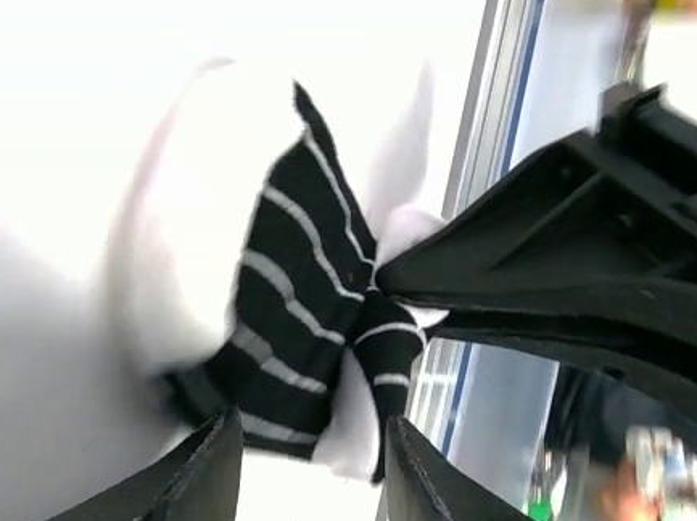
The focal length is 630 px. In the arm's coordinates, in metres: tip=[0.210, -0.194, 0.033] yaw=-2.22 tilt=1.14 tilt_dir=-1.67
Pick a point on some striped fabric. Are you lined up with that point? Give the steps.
Striped fabric: at (309, 301)
Where the gripper would land if lowered straight down: (233, 405)
Gap right in the image ≈ 0.037 m
Gap up in the image ≈ 0.018 m
Image right, in the arm's axes = (cos(yaw), sin(yaw)) = (cos(-2.22), sin(-2.22)) = (-0.605, -0.797)
Image up, in the arm's axes = (-sin(yaw), cos(yaw)) = (0.797, -0.605)
Move = gap right × image right + gap up × image up = 0.037 × (-0.605, -0.797) + 0.018 × (0.797, -0.605) = (-0.008, -0.040) m
New position = tip + move = (0.210, -0.194) + (-0.008, -0.040) = (0.202, -0.234) m
Distance to move = √((-0.008)² + (-0.040)²) = 0.041 m
Lined up (within 0.02 m)? 0.041 ≥ 0.02, so no
